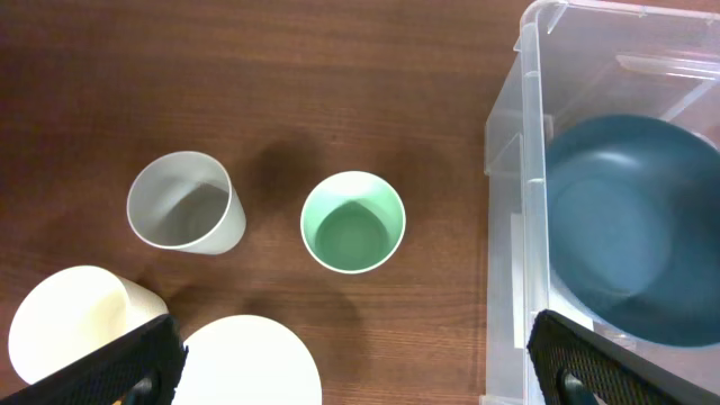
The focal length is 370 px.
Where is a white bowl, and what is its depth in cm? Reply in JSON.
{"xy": [242, 362], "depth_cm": 30.7}
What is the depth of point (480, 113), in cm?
40.1
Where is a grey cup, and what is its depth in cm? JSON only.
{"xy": [186, 204], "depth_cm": 33.6}
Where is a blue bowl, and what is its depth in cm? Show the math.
Position in the image: (630, 225)
Endpoints: (632, 115), (632, 334)
Span in pixels = 334 - 115 = 219 px
Real span ≈ 19.7 cm
Distance = focal length × real span / span in pixels = 370 × 19.7 / 219 = 33.3 cm
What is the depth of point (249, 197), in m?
0.363
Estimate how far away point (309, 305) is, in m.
0.331
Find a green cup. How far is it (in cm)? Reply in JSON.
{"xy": [352, 222], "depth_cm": 34.9}
